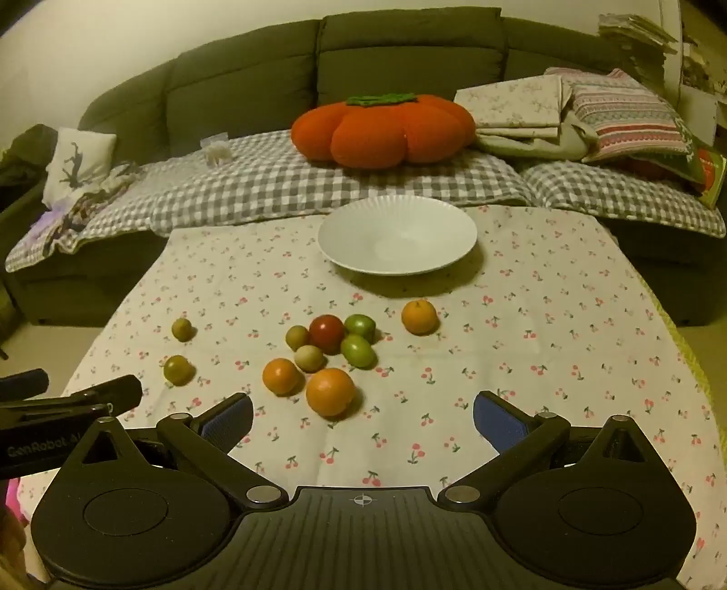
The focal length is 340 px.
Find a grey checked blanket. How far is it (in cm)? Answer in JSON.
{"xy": [596, 191], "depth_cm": 50.8}
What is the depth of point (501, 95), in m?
0.659
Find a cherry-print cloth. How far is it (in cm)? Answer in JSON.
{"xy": [551, 322], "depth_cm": 33.9}
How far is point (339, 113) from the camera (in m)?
0.549
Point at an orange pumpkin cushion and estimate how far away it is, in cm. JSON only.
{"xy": [390, 130], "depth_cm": 50.5}
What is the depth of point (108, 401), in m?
0.125
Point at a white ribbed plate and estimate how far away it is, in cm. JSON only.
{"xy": [390, 234], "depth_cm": 49.1}
